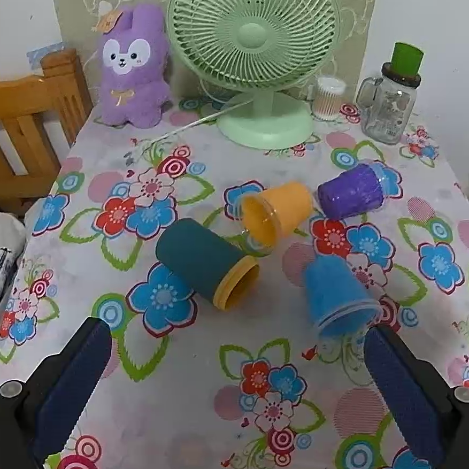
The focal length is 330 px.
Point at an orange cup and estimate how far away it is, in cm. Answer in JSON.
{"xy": [272, 212], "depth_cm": 35.9}
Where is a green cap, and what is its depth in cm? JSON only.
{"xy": [406, 62], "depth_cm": 43.5}
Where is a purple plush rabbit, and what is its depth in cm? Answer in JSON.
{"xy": [135, 50], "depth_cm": 47.9}
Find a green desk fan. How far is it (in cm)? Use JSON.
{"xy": [251, 16], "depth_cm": 32.4}
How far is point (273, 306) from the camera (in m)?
0.366
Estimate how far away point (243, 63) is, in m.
0.380
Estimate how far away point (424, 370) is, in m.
0.078
